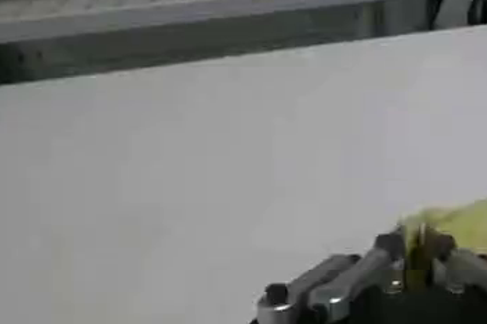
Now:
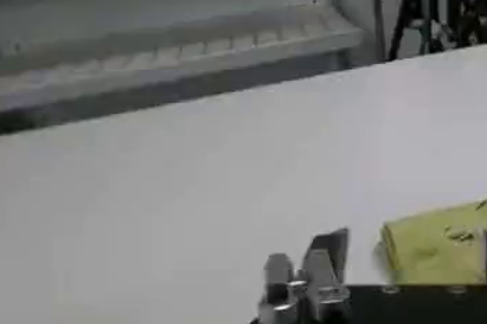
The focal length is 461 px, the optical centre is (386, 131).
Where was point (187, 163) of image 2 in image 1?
[164, 173]
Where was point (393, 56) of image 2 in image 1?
[436, 12]
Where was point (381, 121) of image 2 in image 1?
[460, 125]
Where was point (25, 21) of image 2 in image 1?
out of view
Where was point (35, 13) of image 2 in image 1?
out of view
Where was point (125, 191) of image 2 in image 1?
[62, 218]
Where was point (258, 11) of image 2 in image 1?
out of view
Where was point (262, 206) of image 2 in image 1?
hidden
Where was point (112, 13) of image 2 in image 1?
out of view
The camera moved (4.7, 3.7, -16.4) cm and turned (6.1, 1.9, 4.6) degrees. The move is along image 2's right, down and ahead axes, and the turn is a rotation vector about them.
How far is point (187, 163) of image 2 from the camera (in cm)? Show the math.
Match in image 1: (164, 173)
Lens distortion: small
Without the rotation = (164, 173) rotated by (-6.1, -1.9, -4.6) degrees = (147, 243)
Shift in y = 243 - 163 = 80 px
Pixels from centre = 243 - 131 = 112 px
Depth = (focal length * move down - pixels from centre * move ahead) / shift = (461 * 3.7 - 112 * (-16.4)) / 80 = (1705.7 - (-1836.8)) / 80 = 3542.5 / 80 = 44.3 cm
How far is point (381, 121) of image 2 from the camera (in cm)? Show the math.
Match in image 1: (460, 125)
Lens distortion: small
Without the rotation = (460, 125) rotated by (-6.1, -1.9, -4.6) degrees = (446, 169)
Shift in x = 446 - 381 = 65 px
Pixels from centre = 446 - 386 = 60 px
Depth = (focal length * move right - pixels from centre * move ahead) / shift = (461 * 4.7 - 60 * (-16.4)) / 65 = (2166.7 - (-984)) / 65 = 3150.7 / 65 = 48.5 cm
